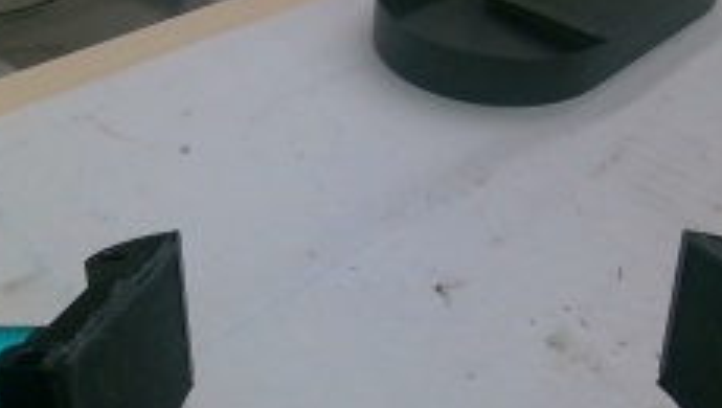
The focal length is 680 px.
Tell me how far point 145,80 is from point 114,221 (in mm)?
125

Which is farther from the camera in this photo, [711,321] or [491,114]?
[491,114]

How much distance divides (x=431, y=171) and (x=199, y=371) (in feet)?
0.512

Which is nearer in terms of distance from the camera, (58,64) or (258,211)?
(258,211)

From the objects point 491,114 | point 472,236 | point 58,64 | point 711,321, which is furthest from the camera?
point 58,64

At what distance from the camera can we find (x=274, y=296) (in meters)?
0.272

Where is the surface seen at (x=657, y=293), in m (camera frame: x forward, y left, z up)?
(0.279, -0.123, -0.037)

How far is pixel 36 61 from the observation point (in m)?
1.595

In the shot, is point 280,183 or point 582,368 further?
point 280,183

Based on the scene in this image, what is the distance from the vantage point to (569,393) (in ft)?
0.786

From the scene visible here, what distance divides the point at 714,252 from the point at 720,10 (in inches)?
18.62

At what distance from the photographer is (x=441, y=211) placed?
0.316 m

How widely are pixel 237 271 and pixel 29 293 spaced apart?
0.082 m

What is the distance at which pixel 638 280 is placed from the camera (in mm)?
285

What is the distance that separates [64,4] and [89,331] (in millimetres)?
1994

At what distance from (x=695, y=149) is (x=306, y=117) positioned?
0.682 feet

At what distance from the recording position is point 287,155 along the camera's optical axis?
0.347 m

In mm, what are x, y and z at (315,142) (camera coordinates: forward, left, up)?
(356, 23, 31)

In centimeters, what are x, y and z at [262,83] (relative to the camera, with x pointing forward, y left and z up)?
(40.0, 5.7, 6.9)

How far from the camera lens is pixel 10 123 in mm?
364

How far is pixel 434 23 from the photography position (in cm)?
46.0

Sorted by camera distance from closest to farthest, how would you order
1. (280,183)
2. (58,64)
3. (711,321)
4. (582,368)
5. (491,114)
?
(711,321), (582,368), (280,183), (491,114), (58,64)

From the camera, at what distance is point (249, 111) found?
377 mm
